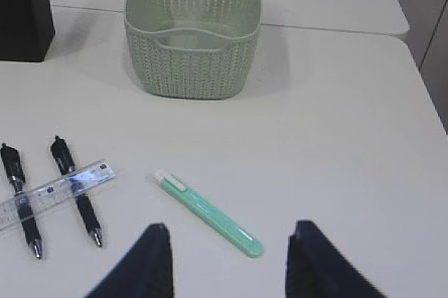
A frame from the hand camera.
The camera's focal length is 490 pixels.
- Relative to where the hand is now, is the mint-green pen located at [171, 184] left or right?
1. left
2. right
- 1. left
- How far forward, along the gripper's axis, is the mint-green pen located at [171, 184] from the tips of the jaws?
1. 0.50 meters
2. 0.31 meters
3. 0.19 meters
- 2. 0.31 meters
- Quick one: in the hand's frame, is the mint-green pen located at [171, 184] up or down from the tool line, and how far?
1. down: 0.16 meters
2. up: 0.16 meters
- 1. down: 0.16 meters
